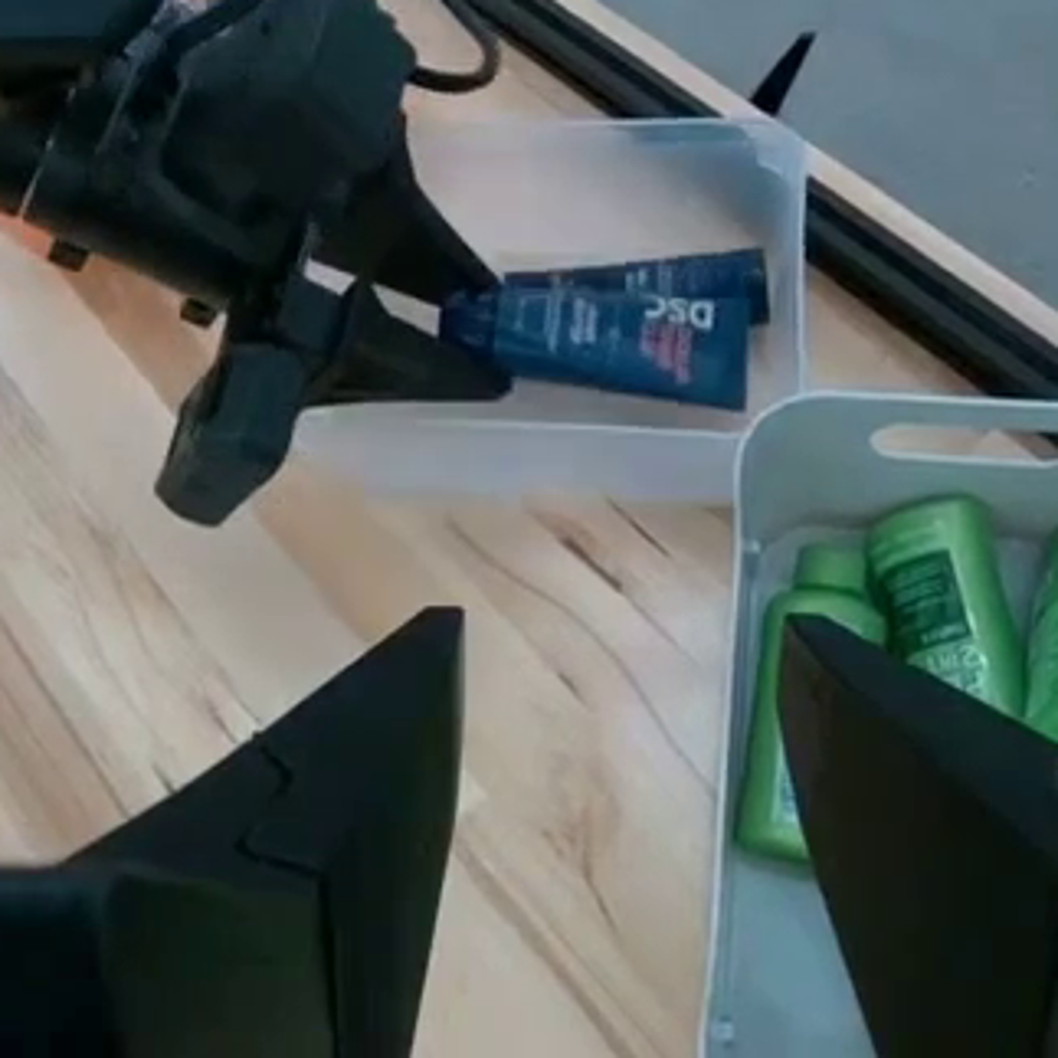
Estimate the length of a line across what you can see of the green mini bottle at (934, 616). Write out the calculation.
Real span ≈ 3.5 cm
Edges: (893, 626), (1008, 600)
Span in pixels = sqrt((1008 - 893)^2 + (626 - 600)^2) = 118 px
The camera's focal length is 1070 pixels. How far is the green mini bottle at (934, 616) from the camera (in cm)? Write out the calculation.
Depth = focal length * real span / span in pixels = 1070 * 3.5 / 118 = 31.7 cm
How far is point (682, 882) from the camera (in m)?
0.333
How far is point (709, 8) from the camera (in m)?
1.670
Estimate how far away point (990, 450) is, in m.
0.357
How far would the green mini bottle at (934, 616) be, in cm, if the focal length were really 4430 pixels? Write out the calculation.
Depth = focal length * real span / span in pixels = 4430 * 3.5 / 118 = 131.4 cm
